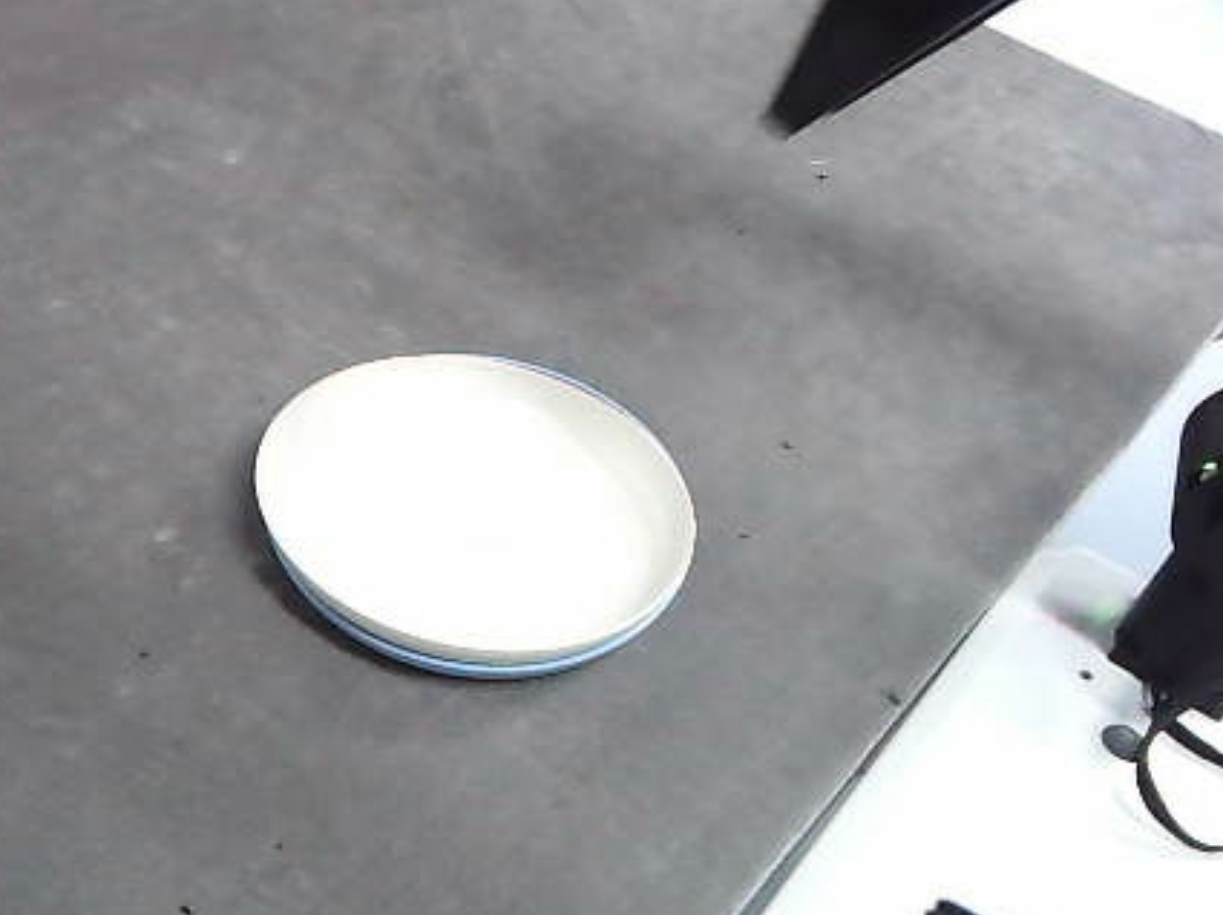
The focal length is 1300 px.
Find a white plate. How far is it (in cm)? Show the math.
Pixel: (473, 507)
Edge pixels: (263, 509), (692, 509)
Apparent size = 692 - 263 = 429 px
Actual size: about 19.8 cm
Depth = focal length * actual size / apparent size = 1300 * 19.8 / 429 = 60.0 cm
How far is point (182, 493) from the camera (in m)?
0.618
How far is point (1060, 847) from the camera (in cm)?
54.2
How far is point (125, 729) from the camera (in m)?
0.532
